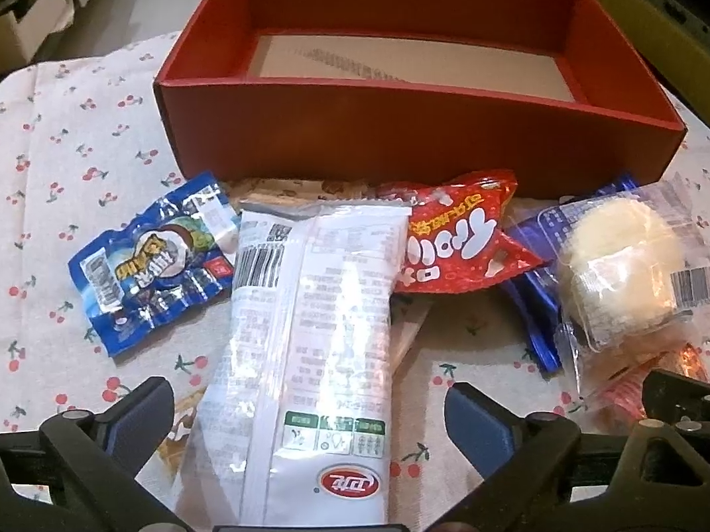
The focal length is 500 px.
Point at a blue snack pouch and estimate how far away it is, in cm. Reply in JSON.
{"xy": [138, 275], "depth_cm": 22.2}
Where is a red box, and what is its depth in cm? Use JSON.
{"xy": [233, 122], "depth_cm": 23.9}
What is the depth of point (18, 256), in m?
0.249
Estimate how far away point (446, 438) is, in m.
0.191
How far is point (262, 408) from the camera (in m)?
0.155
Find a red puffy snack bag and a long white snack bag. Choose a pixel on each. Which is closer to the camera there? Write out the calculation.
Red puffy snack bag: at (458, 248), depth ≈ 21.3 cm
Long white snack bag: at (288, 442), depth ≈ 14.9 cm
Comparison: 14.9 < 21.3
Closer to the camera: long white snack bag
